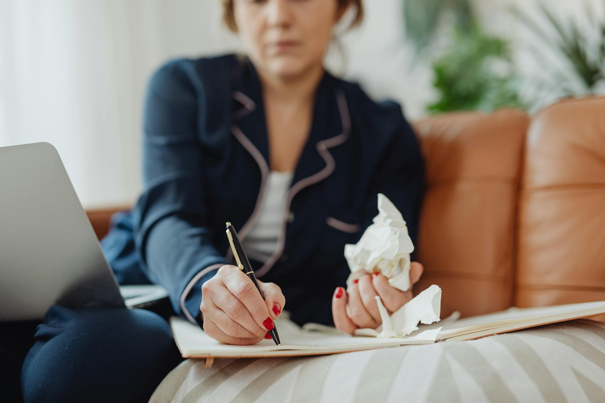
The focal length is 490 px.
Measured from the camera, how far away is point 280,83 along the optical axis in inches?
39.2

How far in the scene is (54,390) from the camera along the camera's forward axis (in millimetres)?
532

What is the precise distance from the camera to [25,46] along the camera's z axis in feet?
4.95

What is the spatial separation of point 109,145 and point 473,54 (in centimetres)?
138

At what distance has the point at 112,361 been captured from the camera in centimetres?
56

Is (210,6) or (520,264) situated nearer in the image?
(520,264)

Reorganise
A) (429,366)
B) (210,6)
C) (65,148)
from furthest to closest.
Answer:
(210,6)
(65,148)
(429,366)

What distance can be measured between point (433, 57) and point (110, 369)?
6.33 ft

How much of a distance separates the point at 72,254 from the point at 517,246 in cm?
75

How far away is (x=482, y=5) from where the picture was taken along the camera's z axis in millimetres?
2035

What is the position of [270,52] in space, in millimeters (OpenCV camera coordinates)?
(-61, -280, 911)

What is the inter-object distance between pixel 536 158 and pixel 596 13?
0.96 m

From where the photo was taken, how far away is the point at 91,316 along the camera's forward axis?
600mm

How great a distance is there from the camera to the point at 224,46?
2199mm

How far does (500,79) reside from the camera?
1630 millimetres

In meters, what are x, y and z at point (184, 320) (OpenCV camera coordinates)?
(-0.17, 0.17, 0.71)

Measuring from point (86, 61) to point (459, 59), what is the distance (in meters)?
1.34

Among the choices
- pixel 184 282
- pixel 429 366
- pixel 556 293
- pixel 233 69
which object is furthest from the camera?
pixel 233 69

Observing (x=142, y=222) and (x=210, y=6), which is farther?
(x=210, y=6)

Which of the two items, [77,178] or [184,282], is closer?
[184,282]

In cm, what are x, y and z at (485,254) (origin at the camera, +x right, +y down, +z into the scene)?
(33, 10, 89)

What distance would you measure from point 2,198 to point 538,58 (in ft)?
5.39

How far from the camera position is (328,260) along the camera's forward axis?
875mm
